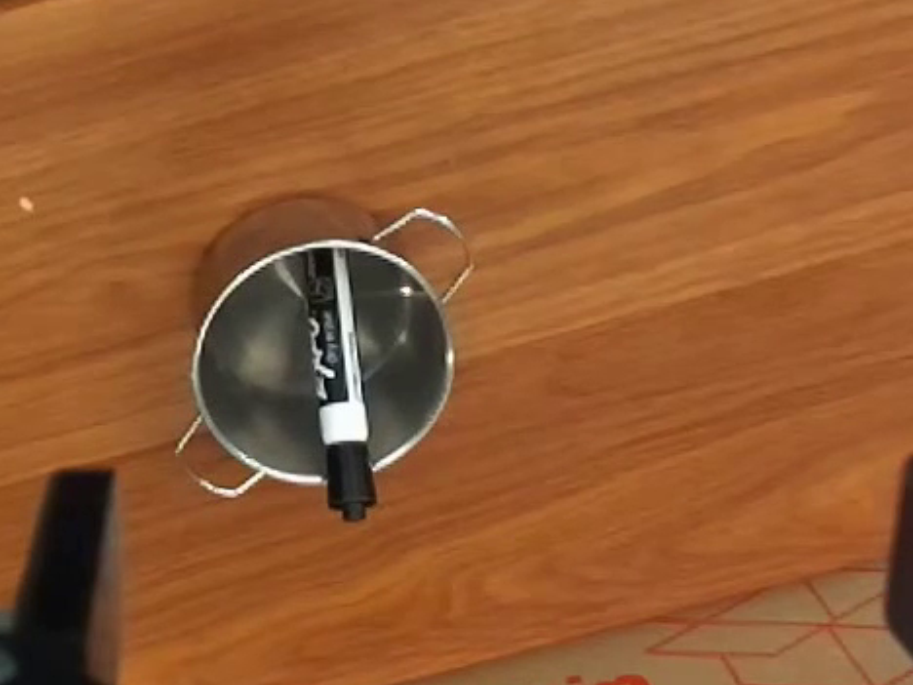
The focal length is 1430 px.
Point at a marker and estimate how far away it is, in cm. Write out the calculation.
Location: (330, 276)
Edges: (323, 249), (353, 519)
Apparent size = √((353 − 323)² + (519 − 249)²) = 272 px
Real size ≈ 10.4 cm
Distance = focal length × real size / apparent size = 1430 × 10.4 / 272 = 54.7 cm
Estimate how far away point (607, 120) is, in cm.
56.7
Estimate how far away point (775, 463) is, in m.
0.633
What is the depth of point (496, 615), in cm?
65.7
